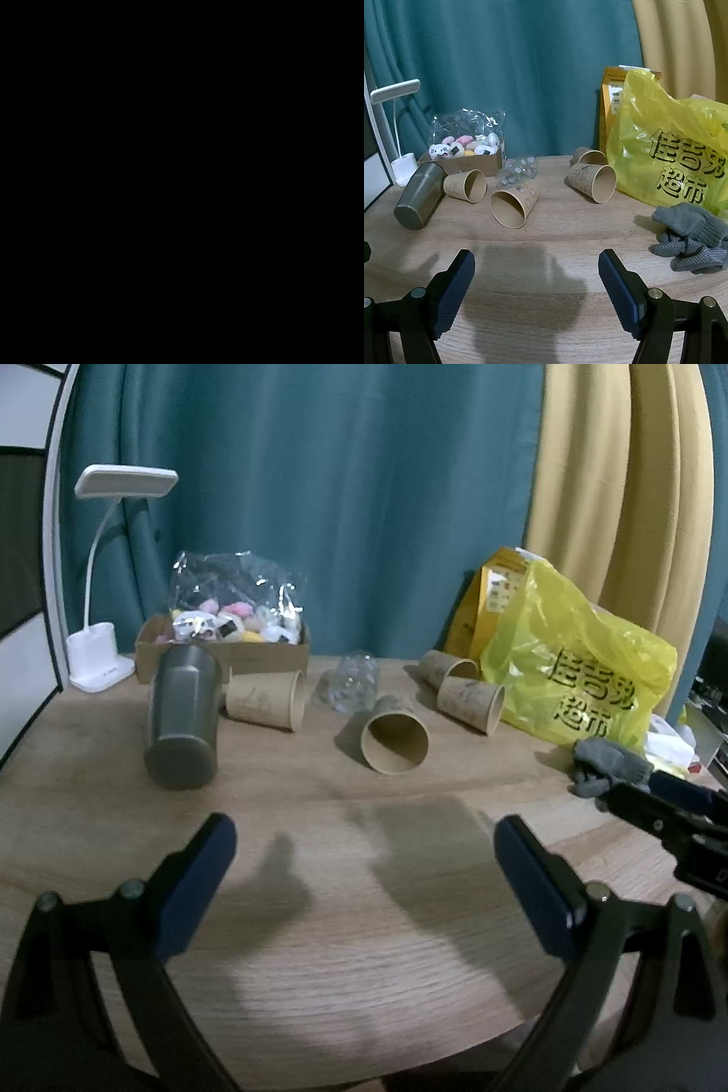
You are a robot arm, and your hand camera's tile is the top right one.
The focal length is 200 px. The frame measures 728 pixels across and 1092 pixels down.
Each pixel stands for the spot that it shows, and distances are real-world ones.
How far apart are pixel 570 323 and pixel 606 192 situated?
26.9 centimetres

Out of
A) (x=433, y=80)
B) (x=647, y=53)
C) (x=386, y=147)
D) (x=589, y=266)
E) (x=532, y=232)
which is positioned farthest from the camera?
(x=386, y=147)

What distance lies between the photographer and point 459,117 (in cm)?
52.4

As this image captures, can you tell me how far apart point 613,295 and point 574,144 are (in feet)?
1.75

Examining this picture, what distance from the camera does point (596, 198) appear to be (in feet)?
1.28

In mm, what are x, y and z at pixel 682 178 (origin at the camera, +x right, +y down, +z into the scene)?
(252, -10, 317)

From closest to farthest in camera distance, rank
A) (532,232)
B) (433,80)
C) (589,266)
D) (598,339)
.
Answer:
(598,339) → (589,266) → (532,232) → (433,80)

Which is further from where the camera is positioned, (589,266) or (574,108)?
(574,108)

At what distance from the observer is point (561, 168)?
1.750 feet

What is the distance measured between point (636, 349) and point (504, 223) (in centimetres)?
29.3

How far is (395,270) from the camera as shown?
0.26 metres

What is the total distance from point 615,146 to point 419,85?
54.6cm

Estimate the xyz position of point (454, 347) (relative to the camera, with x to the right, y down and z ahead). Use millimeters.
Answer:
(-106, 193, 163)

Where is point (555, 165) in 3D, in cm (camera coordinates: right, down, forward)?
(2.5, -4.6, 55.9)

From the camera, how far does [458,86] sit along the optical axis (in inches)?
19.99

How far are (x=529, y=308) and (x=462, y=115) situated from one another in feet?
1.67

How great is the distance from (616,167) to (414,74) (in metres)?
0.63

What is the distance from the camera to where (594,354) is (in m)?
0.15

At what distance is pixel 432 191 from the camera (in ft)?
1.29

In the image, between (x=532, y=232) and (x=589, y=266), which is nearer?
(x=589, y=266)

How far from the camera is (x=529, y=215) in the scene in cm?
37.9

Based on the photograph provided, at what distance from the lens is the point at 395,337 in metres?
0.15

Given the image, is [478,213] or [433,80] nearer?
[478,213]
